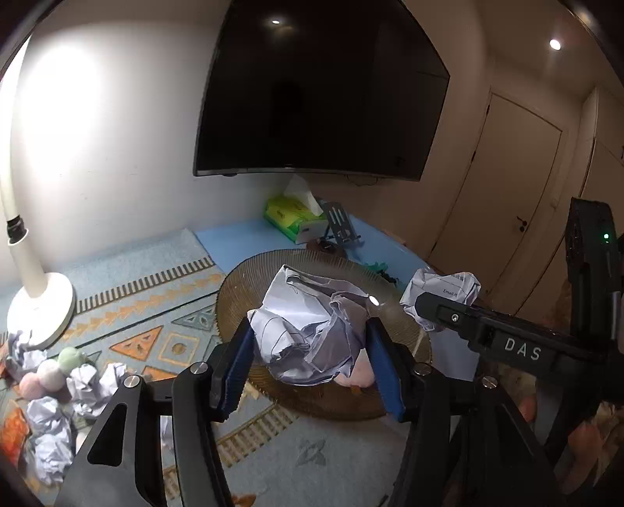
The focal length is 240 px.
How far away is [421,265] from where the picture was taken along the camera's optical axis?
0.437 m

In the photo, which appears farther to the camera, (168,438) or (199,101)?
(199,101)

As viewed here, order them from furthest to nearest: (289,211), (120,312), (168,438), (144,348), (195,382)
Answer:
1. (289,211)
2. (120,312)
3. (144,348)
4. (168,438)
5. (195,382)

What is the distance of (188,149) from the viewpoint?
1.151 ft

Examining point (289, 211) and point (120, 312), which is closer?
point (120, 312)

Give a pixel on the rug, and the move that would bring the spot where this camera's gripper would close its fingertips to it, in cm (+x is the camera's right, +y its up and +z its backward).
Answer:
(156, 296), offset (-22.2, -1.9, -16.4)

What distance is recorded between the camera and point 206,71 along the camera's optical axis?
0.905 feet

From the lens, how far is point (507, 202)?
5.441ft

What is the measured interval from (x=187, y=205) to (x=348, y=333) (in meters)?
0.422

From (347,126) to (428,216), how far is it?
1.490m

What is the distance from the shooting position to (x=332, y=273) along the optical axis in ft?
1.204

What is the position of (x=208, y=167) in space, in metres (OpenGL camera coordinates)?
(-0.144, 0.132, -0.301)

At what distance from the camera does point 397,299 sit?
13.03 inches

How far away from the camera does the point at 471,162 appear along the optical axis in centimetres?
178.9

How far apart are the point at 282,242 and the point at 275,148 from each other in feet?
0.671

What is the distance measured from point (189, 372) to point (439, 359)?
38.5 cm

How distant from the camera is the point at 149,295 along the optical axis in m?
0.293

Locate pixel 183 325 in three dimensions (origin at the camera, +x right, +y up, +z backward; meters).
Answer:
(-0.165, -0.085, -0.274)
